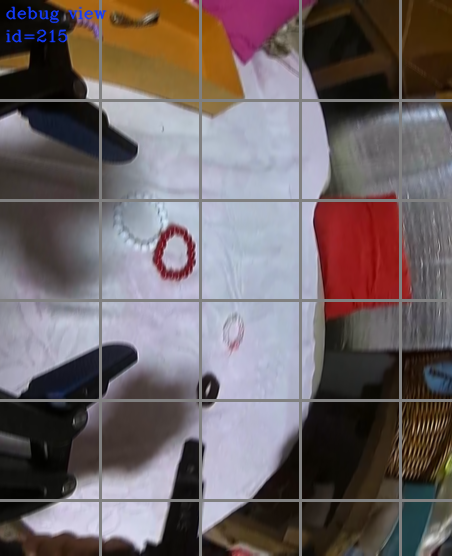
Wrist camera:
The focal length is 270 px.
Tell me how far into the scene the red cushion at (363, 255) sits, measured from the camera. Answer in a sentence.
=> Looking through the camera, the red cushion at (363, 255) is about 815 mm away.
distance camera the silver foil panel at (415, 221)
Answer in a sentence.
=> The scene depth at the silver foil panel at (415, 221) is 814 mm.
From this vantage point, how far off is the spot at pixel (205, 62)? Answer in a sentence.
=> The photo places the spot at pixel (205, 62) at a depth of 341 mm.
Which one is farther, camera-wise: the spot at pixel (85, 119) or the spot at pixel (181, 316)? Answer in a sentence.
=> Out of the spot at pixel (85, 119) and the spot at pixel (181, 316), the one further from the camera is the spot at pixel (181, 316).
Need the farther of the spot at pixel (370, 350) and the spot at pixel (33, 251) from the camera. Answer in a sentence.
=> When the spot at pixel (370, 350) and the spot at pixel (33, 251) are compared by camera distance, the farther is the spot at pixel (370, 350).
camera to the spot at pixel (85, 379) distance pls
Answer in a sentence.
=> The depth of the spot at pixel (85, 379) is 75 mm.
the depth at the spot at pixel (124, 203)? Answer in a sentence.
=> The distance from the camera to the spot at pixel (124, 203) is 242 mm.
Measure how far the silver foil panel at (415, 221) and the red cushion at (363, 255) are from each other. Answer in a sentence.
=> The distance from the silver foil panel at (415, 221) to the red cushion at (363, 255) is 295 mm.
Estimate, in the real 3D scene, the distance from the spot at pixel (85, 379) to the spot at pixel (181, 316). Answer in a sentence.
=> Going straight from the spot at pixel (85, 379) to the spot at pixel (181, 316) covers 219 mm.
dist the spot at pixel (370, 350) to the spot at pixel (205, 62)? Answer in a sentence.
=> The Euclidean distance from the spot at pixel (370, 350) to the spot at pixel (205, 62) measures 1107 mm.
